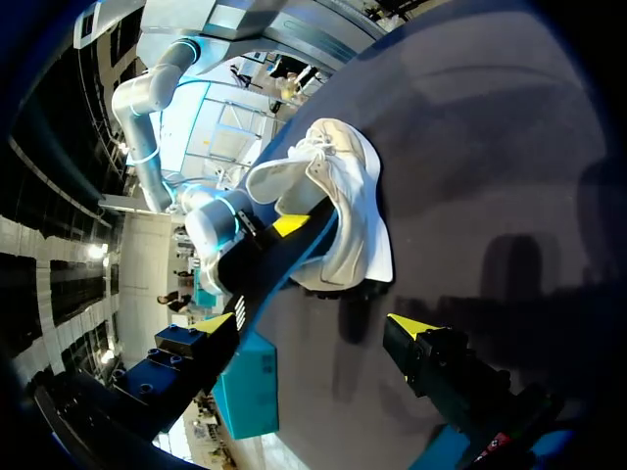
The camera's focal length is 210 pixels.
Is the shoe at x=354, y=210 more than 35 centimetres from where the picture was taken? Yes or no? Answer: no
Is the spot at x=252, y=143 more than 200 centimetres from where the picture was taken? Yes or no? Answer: yes
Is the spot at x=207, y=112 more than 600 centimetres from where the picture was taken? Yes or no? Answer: no
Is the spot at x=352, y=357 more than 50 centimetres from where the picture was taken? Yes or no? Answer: no
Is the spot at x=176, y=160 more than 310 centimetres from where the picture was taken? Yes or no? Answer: no
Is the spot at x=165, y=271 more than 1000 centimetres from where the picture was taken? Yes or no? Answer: no
